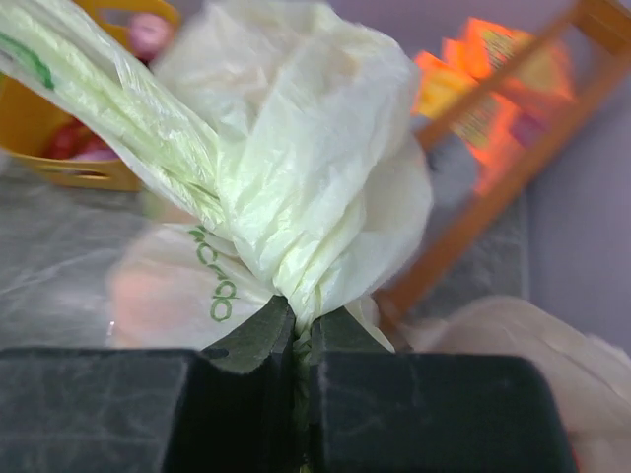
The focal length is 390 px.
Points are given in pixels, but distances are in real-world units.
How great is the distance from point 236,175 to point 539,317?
0.32 meters

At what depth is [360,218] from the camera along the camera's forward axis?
117mm

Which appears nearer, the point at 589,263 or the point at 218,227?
the point at 218,227

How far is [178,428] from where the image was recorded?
31mm

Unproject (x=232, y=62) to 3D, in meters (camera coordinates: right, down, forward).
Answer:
(-0.036, -0.067, 0.151)

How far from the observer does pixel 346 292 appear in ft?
0.36

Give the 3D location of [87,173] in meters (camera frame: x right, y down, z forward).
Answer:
(-0.329, -0.085, 0.536)

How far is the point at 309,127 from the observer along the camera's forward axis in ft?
0.40

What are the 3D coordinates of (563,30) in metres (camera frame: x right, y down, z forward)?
(0.292, -0.248, 0.465)

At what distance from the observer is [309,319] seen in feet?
0.33

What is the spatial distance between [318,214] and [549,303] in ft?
2.05

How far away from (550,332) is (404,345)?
0.475 feet

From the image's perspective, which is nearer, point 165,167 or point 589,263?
point 165,167

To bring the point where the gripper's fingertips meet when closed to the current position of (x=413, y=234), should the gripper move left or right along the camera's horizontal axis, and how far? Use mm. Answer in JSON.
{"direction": "right", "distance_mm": 36}

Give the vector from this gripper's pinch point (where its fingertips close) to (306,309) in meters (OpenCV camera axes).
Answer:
(0.001, 0.002, -0.046)

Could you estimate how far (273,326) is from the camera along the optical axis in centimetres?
9.2

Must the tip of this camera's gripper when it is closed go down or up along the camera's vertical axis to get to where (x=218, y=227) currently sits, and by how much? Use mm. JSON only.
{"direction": "up", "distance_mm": 21}

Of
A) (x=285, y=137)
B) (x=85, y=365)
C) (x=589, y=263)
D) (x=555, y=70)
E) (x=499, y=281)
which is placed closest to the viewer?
(x=85, y=365)

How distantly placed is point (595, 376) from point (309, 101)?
1.179 ft

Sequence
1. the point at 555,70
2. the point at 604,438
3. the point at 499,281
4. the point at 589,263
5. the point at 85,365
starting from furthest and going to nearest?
the point at 499,281
the point at 589,263
the point at 555,70
the point at 604,438
the point at 85,365

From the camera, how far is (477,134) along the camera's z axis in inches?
16.22

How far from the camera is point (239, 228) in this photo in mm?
118

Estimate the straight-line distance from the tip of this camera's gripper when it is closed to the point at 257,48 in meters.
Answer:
0.10

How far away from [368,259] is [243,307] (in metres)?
0.05

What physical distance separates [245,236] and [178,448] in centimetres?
8.8

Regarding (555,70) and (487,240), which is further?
(487,240)

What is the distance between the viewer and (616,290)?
1.612ft
